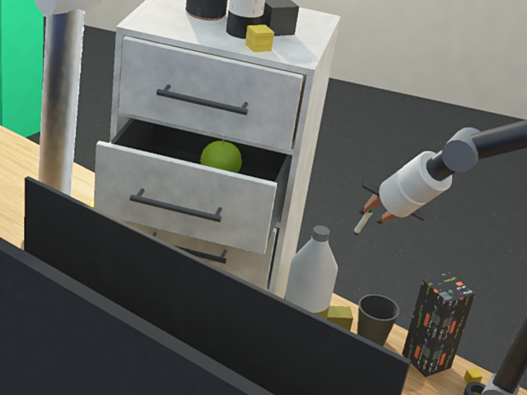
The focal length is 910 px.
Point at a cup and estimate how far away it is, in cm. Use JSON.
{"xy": [376, 318], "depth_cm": 190.0}
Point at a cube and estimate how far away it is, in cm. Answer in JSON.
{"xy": [259, 38], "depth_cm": 150.5}
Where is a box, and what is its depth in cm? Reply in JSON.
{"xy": [437, 323], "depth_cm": 175.5}
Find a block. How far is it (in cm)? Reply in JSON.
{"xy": [473, 375], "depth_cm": 180.5}
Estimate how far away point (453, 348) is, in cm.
181.5
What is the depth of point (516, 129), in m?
1.369
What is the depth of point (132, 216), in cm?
157.0
